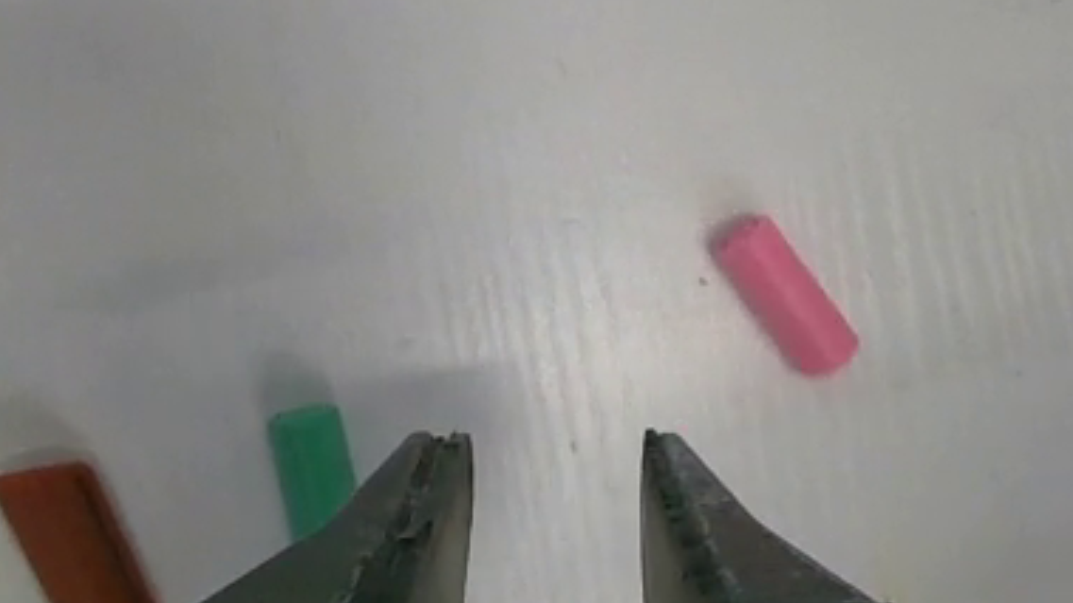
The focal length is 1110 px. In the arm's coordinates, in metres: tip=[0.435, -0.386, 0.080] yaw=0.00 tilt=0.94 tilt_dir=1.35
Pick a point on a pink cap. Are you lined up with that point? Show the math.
Pink cap: pixel (751, 247)
Where the gripper would land if lowered vertically: (478, 433)
Offset right in the image ≈ 0.048 m
Offset up in the image ≈ 0.033 m
Image right, in the arm's axes = (cos(yaw), sin(yaw)) = (cos(0.00), sin(0.00)) = (1.000, 0.000)
Image up, in the arm's axes = (-sin(yaw), cos(yaw)) = (0.000, 1.000)
Move = offset right * image right + offset up * image up = 0.048 * (1.000, 0.000) + 0.033 * (0.000, 1.000) = (0.048, 0.033) m
New position = tip + move = (0.435, -0.386) + (0.048, 0.033) = (0.483, -0.353) m
Distance to move = sqrt(0.048^2 + 0.033^2) = 0.058 m
Lined up (within 0.02 m)? 0.058 >= 0.02, so no
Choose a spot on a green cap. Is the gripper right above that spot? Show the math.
Green cap: pixel (310, 445)
Where the gripper would land if lowered vertically: (478, 433)
Offset right in the image ≈ -0.030 m
Offset up in the image ≈ -0.001 m
Image right, in the arm's axes = (cos(yaw), sin(yaw)) = (cos(0.00), sin(0.00)) = (1.000, 0.000)
Image up, in the arm's axes = (-sin(yaw), cos(yaw)) = (0.000, 1.000)
Move = offset right * image right + offset up * image up = -0.030 * (1.000, 0.000) + (-0.001) * (0.000, 1.000) = (-0.030, -0.001) m
New position = tip + move = (0.435, -0.386) + (-0.030, -0.001) = (0.405, -0.387) m
Distance to move = sqrt((-0.030)^2 + (-0.001)^2) = 0.030 m
Lined up (within 0.02 m)? 0.030 >= 0.02, so no
